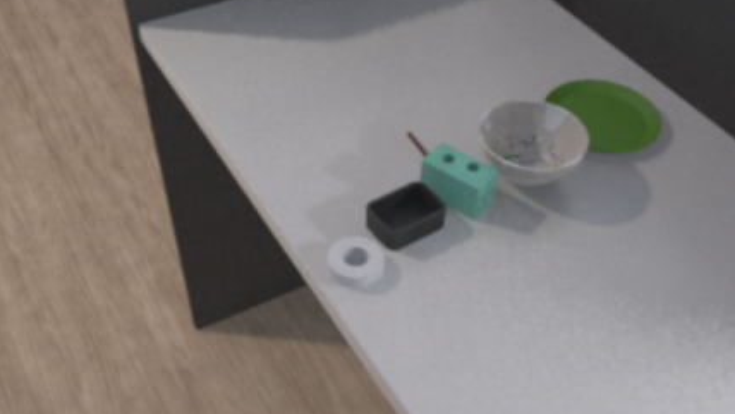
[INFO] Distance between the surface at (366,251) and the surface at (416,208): 11 centimetres
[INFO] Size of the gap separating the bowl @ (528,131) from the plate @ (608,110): 3 centimetres
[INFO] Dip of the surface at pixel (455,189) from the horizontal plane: 89°
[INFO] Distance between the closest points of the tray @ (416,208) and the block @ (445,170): 1 centimetre
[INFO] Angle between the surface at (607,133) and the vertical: 90°
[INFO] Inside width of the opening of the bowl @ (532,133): 14 centimetres
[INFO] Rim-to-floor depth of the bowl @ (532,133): 6 centimetres
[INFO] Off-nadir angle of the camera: 46°
